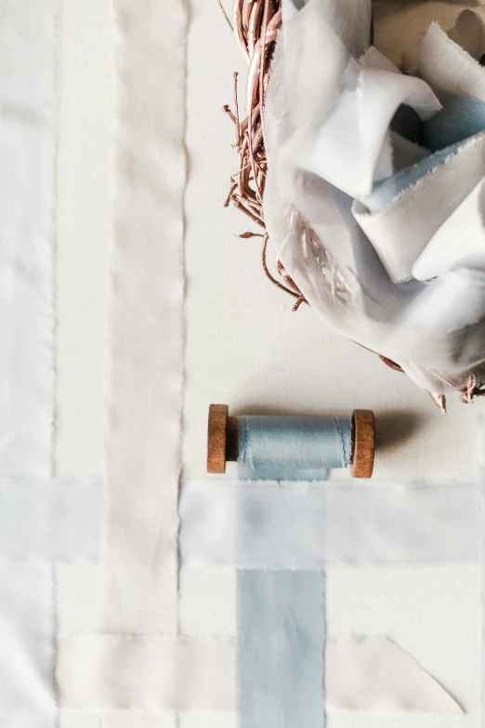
Compute the depth of the wooden spool end cap located at x=362, y=443 in camera coordinates. I need it in millimetres. No need to be exact. Use a full sentence.
In this image, the depth of the wooden spool end cap located at x=362, y=443 is roughly 420 mm.
Estimate depth: the wooden spool located at x=229, y=442. I need it in millimetres. No need to be exact. Use a full sentence.
The camera's distance to the wooden spool located at x=229, y=442 comes out to 423 mm.
Tell me the distance from the camera to the point at x=168, y=354. I need it in millimetres. No need to be exact. Use a full sentence.
The point at x=168, y=354 has a depth from the camera of 455 mm.
For this image, determine the depth of the point at x=156, y=569. I need it in millimetres. No need to be exact. Use a full sentence.
The range from the camera to the point at x=156, y=569 is 459 mm.
Measure the straight-line distance from the wooden spool end cap located at x=362, y=443 to the wooden spool located at x=229, y=442. I need it in millimetres. No need to be exact. Use a full sentence.
The Euclidean distance from the wooden spool end cap located at x=362, y=443 to the wooden spool located at x=229, y=442 measures 60 mm.
Let me check the distance from the point at x=156, y=569 to the point at x=101, y=585. I need it in millimetres. No need to be exact. Use a full sentence.
The straight-line distance between the point at x=156, y=569 and the point at x=101, y=585 is 30 mm.
Checking: how far is the point at x=201, y=99 from my camera right now? I need it in millimetres. No need to be exact. Use a full sentence.
The estimated depth of the point at x=201, y=99 from the camera is 449 mm.
Can you tell how far the point at x=101, y=585 is from the camera? I need it in millimetres. No need to be exact. Use a full sentence.
From where the picture was taken, the point at x=101, y=585 is about 464 mm away.
